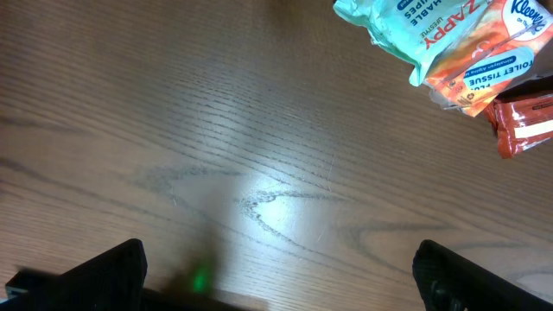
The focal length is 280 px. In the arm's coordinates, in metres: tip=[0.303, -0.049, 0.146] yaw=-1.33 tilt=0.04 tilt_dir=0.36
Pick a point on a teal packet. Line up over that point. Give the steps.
Teal packet: at (413, 26)
Where the gripper would land: (279, 119)
Gap right in the picture ≈ 0.081 m
Gap up in the picture ≈ 0.074 m
Picture right, in the arm's axes = (cos(yaw), sin(yaw)) = (cos(-1.33), sin(-1.33)) = (0.238, -0.971)
Picture up, in the arm's axes = (-sin(yaw), cos(yaw)) = (0.971, 0.238)
Move = gap right × picture right + gap up × picture up = 0.081 × (0.238, -0.971) + 0.074 × (0.971, 0.238) = (0.091, -0.061) m
Target = tip + move = (0.303, -0.049) + (0.091, -0.061) = (0.394, -0.110) m
Distance to move = √(0.091² + (-0.061)²) = 0.110 m
Lined up to begin with (within 0.02 m)? 0.110 ≥ 0.02, so no
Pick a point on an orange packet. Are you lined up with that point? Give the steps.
Orange packet: at (490, 59)
Where the gripper would land: (279, 119)
Gap right in the picture ≈ 0.139 m
Gap up in the picture ≈ 0.055 m
Picture right, in the arm's axes = (cos(yaw), sin(yaw)) = (cos(-1.33), sin(-1.33)) = (0.238, -0.971)
Picture up, in the arm's axes = (-sin(yaw), cos(yaw)) = (0.971, 0.238)
Move = gap right × picture right + gap up × picture up = 0.139 × (0.238, -0.971) + 0.055 × (0.971, 0.238) = (0.086, -0.122) m
Target = tip + move = (0.303, -0.049) + (0.086, -0.122) = (0.389, -0.171) m
Distance to move = √(0.086² + (-0.122)²) = 0.149 m
Lined up (within 0.02 m)? 0.149 ≥ 0.02, so no
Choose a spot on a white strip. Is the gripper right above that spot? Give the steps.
White strip: at (524, 132)
Where the gripper would land: (279, 119)
Gap right in the picture ≈ 0.186 m
Gap up in the picture ≈ 0.003 m
Picture right, in the arm's axes = (cos(yaw), sin(yaw)) = (cos(-1.33), sin(-1.33)) = (0.238, -0.971)
Picture up, in the arm's axes = (-sin(yaw), cos(yaw)) = (0.971, 0.238)
Move = gap right × picture right + gap up × picture up = 0.186 × (0.238, -0.971) + 0.003 × (0.971, 0.238) = (0.047, -0.180) m
Target = tip + move = (0.303, -0.049) + (0.047, -0.180) = (0.350, -0.229) m
Distance to move = √(0.047² + (-0.180)²) = 0.186 m
Lined up (within 0.02 m)? 0.186 ≥ 0.02, so no
